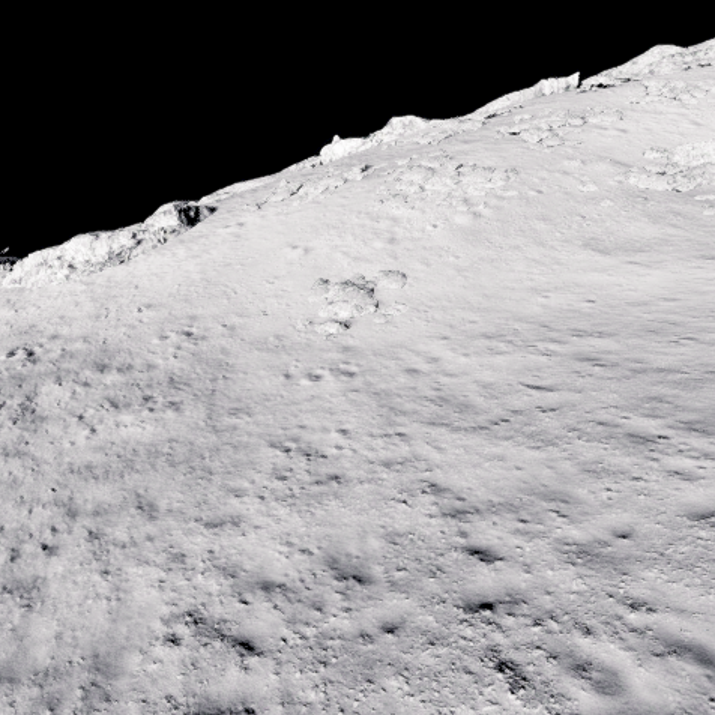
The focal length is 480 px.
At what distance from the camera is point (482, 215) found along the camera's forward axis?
81.1 feet

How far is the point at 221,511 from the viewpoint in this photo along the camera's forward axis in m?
10.8

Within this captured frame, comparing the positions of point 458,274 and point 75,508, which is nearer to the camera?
point 75,508

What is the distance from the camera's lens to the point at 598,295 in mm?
17187

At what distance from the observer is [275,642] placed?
7493 millimetres

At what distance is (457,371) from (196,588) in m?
9.15

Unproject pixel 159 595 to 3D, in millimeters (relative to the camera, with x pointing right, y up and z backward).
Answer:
(-3625, -4372, -8871)

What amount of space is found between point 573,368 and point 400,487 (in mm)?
6403

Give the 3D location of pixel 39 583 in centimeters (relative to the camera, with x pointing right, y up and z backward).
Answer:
(-638, -454, -974)

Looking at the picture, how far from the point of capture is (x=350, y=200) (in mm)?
30599

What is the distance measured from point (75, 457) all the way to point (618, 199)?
1002 inches

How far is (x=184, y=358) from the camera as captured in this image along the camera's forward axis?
62.8 ft

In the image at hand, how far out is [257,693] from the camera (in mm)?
6778

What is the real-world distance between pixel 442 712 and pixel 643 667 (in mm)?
2595

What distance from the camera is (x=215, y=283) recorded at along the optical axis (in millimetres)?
25585

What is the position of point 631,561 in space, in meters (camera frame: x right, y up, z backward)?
(4.29, -3.18, -7.43)

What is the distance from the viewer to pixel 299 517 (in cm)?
1007

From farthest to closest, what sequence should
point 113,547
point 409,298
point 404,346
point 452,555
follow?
point 409,298 → point 404,346 → point 113,547 → point 452,555

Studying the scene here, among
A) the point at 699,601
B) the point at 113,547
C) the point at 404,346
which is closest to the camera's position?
the point at 699,601

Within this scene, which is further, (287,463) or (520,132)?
(520,132)

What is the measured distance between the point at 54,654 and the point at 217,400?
8504 mm

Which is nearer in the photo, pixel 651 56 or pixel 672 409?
pixel 672 409

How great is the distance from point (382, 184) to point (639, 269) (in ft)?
59.0
